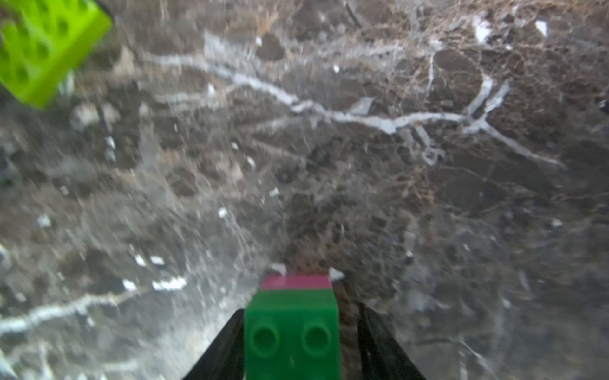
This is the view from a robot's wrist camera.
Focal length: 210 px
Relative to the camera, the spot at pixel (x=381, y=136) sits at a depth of 113 millimeters.
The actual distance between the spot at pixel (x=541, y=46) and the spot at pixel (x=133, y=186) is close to 231 millimeters.
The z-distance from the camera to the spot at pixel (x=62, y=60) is 118 millimeters.
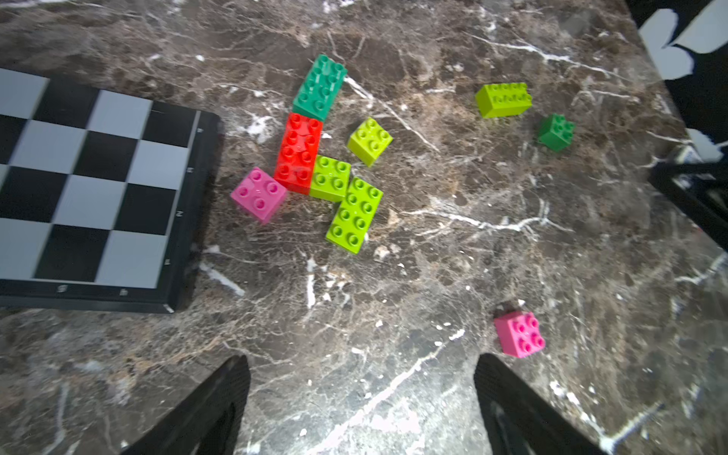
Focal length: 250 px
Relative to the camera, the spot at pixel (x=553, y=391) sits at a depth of 256 millimeters.
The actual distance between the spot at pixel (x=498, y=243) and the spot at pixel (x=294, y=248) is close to 220 millimeters.
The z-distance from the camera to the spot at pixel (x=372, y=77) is 292 millimeters.
